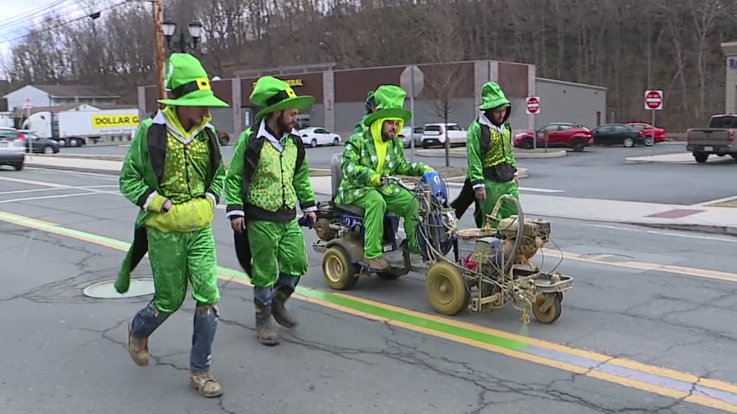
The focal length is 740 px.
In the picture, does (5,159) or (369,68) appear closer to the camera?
(5,159)

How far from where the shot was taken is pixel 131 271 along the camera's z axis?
5.00 m

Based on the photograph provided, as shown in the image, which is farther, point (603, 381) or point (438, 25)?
point (438, 25)

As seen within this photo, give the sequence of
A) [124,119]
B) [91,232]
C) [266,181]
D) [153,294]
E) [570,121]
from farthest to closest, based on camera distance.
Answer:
[124,119], [570,121], [91,232], [153,294], [266,181]

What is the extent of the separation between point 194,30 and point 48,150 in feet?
96.5

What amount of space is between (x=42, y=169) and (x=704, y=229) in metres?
24.6

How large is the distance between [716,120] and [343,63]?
176ft

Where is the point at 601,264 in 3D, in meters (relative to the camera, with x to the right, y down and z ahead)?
(2.69, 0.67, 8.55)

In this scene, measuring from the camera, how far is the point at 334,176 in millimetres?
7641

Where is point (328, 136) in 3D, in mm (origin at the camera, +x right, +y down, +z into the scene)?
(-2694, -4686, 49188)

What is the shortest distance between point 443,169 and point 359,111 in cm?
3047

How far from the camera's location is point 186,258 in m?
4.62

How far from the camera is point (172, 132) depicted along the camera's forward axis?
4555mm

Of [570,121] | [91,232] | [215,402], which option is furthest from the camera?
[570,121]

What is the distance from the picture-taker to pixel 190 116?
4.55 meters

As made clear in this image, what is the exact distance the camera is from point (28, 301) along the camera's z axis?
7.12 meters

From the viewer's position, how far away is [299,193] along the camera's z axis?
5.74 metres

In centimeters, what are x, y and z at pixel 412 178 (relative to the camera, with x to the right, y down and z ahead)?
(43, -29, 737)

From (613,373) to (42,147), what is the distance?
4740 cm

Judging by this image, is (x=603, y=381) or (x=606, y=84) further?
(x=606, y=84)

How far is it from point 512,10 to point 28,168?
5963 centimetres

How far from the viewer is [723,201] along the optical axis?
14742 millimetres

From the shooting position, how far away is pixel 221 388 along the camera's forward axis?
4668 mm
